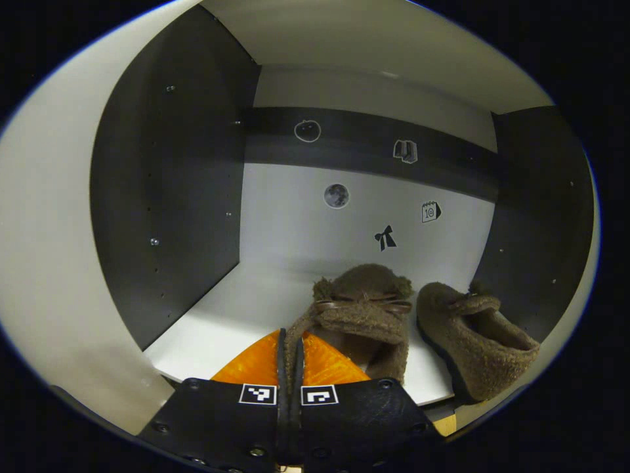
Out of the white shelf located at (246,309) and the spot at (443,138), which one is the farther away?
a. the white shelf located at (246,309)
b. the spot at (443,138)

b

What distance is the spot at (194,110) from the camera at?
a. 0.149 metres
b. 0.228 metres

a

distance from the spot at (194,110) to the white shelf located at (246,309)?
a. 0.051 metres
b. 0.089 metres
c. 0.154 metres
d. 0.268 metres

d

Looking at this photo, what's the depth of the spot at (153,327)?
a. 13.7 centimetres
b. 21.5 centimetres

a

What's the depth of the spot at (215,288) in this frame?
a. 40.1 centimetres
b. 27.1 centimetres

b

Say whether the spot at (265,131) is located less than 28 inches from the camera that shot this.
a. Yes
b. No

a

